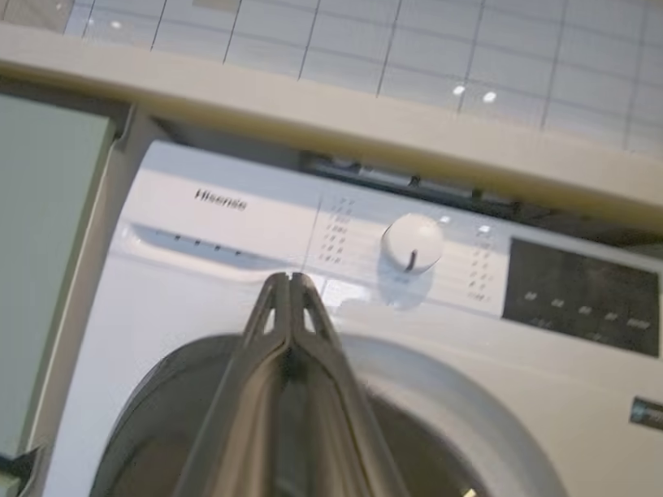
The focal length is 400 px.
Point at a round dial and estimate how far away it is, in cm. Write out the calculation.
Pixel: (411, 241)
Endpoints: (393, 264), (436, 221)
Apparent size = √((436 − 393)² + (264 − 221)²) = 61 px
True size ≈ 5.5 cm
Distance from the camera = focal length × true size ÷ apparent size = 400 × 5.5 ÷ 61 = 36.1 cm
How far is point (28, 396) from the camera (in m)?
0.382
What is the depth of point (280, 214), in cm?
38.3
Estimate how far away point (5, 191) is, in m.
0.396
